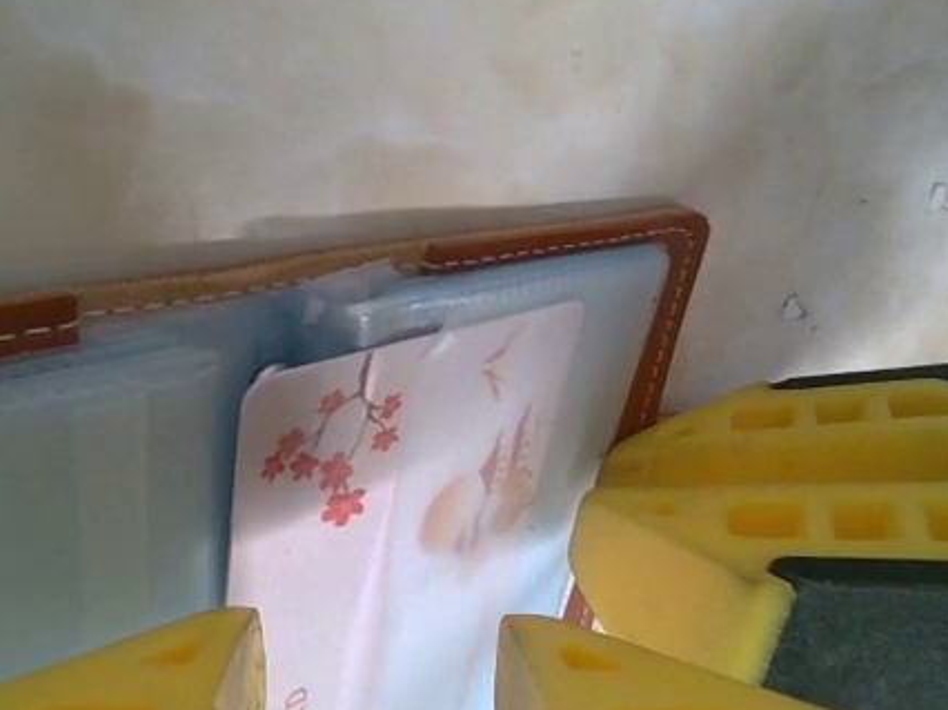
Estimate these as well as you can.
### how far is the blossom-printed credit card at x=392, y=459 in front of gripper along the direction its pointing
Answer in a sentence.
The axial distance from the jaws to the blossom-printed credit card at x=392, y=459 is 2.2 cm.

